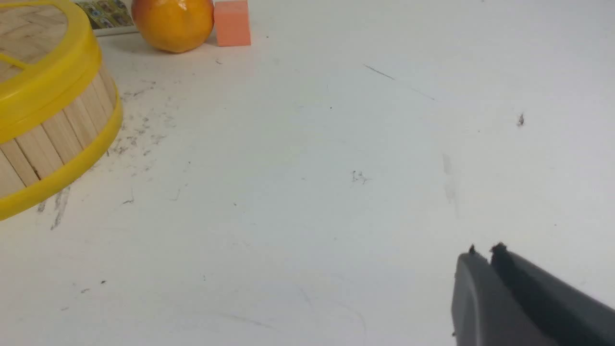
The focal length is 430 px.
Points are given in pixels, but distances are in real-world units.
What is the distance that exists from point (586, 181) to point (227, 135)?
27.2cm

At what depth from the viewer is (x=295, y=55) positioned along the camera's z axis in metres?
0.459

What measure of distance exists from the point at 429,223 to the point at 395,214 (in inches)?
0.88

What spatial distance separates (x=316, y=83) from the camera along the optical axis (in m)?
0.416

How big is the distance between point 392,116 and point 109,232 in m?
0.236

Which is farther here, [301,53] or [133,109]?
[301,53]

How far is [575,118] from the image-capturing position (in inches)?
14.23

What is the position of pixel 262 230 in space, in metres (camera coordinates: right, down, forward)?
(-0.035, 0.033, 0.284)

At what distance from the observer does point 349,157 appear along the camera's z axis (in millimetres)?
334

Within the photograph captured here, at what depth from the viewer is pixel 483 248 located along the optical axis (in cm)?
26.8

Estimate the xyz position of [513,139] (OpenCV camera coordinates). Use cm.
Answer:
(15.5, -3.3, 34.4)

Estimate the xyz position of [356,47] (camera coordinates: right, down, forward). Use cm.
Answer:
(4.3, -14.2, 46.6)

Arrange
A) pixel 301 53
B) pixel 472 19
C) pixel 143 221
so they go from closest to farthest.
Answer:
pixel 143 221
pixel 301 53
pixel 472 19

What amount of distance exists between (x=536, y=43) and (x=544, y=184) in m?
0.225

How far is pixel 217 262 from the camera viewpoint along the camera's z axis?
0.267 metres

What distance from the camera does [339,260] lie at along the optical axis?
0.870 feet

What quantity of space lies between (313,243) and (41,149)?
0.193 meters

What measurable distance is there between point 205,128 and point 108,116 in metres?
0.075

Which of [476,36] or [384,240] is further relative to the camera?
[476,36]

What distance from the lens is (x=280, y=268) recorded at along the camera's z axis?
0.262m

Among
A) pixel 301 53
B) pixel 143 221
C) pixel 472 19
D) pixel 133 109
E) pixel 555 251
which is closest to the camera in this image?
pixel 555 251

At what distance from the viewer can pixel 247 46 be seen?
476 mm

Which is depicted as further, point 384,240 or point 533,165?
point 533,165
